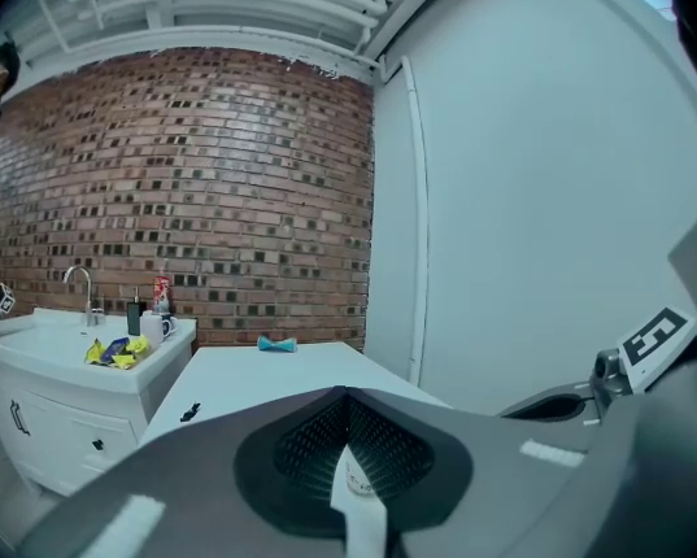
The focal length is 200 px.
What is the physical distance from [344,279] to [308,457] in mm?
944

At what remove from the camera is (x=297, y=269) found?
0.901 m

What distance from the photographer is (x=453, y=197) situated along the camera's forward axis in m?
0.617

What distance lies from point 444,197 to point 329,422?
767 mm

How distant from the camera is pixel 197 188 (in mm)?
707

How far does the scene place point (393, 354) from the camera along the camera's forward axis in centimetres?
82.3

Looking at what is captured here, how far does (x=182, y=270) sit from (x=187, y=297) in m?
0.119

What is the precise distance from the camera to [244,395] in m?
0.364

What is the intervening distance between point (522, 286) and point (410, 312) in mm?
420

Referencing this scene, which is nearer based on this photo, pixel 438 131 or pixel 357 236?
pixel 438 131

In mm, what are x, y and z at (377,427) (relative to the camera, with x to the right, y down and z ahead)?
(13, 64, 71)

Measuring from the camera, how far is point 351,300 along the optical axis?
101.7 centimetres

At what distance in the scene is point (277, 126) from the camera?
853mm

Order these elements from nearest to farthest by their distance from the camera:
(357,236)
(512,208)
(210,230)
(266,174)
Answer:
(512,208) → (210,230) → (266,174) → (357,236)

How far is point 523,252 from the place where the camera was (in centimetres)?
41.3

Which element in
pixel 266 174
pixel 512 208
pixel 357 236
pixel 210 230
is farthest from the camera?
pixel 357 236

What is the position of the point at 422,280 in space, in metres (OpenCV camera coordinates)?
(0.270, 0.006, 0.693)

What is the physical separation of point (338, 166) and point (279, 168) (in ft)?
1.030

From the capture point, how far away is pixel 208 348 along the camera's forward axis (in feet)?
1.961

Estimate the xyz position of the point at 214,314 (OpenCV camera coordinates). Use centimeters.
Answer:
(-58.1, 15.0, 74.2)

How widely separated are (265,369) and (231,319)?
385mm

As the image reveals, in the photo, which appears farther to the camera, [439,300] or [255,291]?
[255,291]

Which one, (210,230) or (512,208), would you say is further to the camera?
(210,230)
